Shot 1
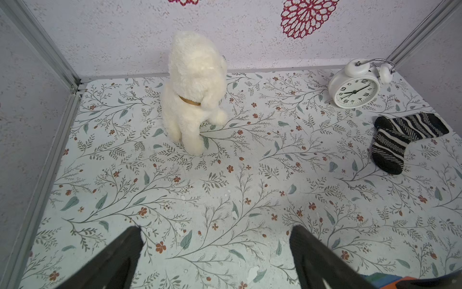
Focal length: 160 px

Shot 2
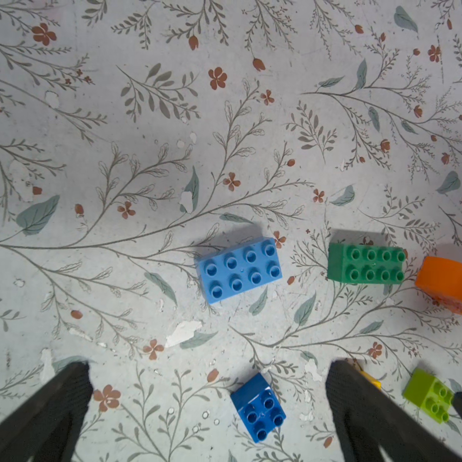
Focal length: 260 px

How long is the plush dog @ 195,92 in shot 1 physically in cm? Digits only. 23.6
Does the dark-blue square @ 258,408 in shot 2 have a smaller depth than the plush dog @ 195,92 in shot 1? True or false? True
